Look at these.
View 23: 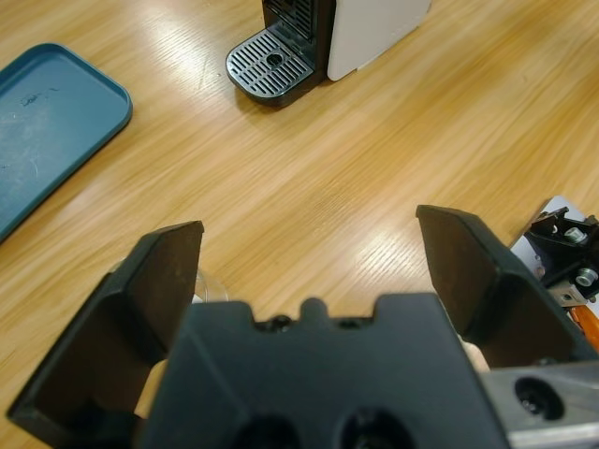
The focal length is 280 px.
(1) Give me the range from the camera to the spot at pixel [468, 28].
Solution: 37.8 cm
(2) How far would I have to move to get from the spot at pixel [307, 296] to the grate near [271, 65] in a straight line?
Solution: 25.3 cm
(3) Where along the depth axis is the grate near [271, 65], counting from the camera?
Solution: 30.7 cm
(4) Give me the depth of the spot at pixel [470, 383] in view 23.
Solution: 4.5 cm
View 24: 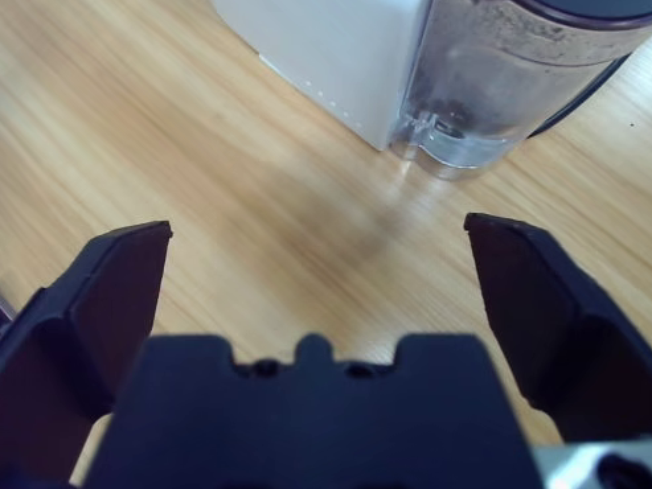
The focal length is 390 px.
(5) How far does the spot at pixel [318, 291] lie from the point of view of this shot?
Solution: 28.1 cm
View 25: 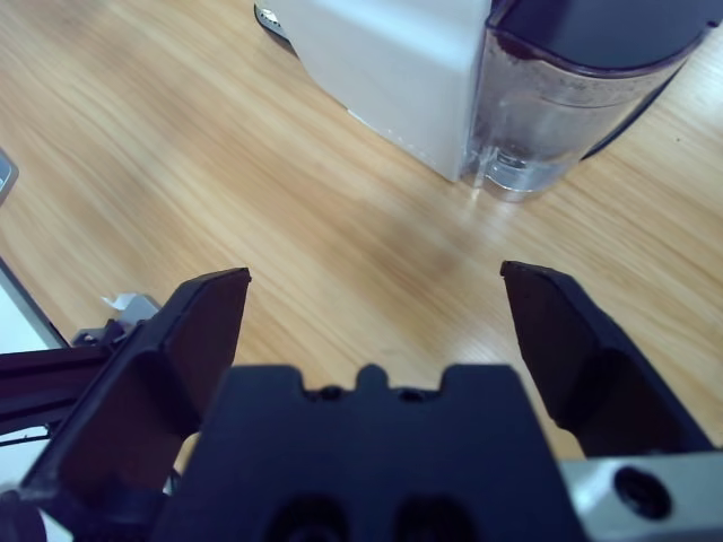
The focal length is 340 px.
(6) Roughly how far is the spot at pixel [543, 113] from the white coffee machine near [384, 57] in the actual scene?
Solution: 9.6 cm
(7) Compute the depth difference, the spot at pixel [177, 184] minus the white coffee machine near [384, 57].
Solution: 16.5 cm
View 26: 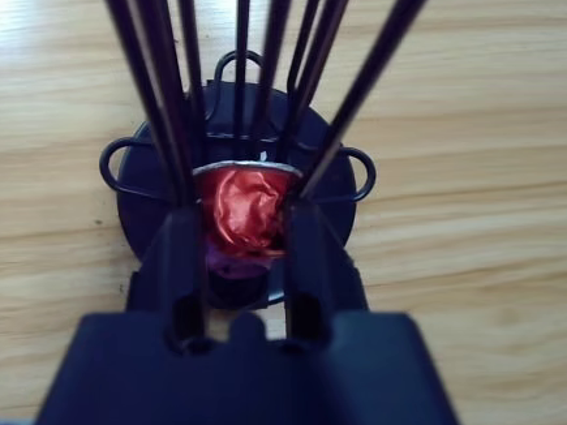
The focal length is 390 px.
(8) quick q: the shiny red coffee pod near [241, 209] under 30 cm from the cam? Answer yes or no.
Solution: yes
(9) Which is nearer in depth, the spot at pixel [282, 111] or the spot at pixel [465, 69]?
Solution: the spot at pixel [282, 111]
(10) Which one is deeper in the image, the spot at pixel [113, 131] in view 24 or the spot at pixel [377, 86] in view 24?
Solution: the spot at pixel [113, 131] in view 24
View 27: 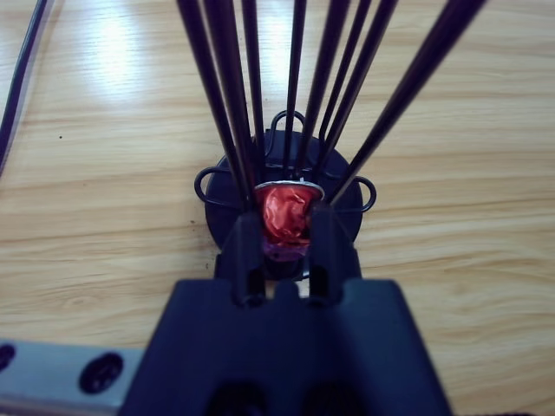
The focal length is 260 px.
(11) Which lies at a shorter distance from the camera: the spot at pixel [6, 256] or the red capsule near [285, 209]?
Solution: the red capsule near [285, 209]
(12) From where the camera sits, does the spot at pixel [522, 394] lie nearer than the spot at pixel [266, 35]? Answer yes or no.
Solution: yes
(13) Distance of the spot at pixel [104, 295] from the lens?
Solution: 16.4 cm
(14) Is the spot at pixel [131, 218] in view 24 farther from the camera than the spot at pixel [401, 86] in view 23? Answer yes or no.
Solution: no
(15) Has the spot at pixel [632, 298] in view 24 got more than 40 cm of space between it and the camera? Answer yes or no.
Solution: no
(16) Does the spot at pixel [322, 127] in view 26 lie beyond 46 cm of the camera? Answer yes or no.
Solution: no
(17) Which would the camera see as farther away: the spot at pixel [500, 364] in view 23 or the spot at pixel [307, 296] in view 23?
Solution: the spot at pixel [307, 296] in view 23
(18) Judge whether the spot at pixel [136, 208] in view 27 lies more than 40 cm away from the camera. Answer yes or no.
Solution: no
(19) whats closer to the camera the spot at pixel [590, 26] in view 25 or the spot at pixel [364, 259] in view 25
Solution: the spot at pixel [590, 26] in view 25
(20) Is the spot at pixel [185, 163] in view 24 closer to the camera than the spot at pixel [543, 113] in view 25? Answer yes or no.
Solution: no
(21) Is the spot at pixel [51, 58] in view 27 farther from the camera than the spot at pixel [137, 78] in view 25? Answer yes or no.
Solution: no
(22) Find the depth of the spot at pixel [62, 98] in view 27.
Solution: 19.6 cm
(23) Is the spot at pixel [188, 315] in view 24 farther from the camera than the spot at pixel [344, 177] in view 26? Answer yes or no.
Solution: yes
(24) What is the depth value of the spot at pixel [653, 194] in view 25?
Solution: 26.6 cm
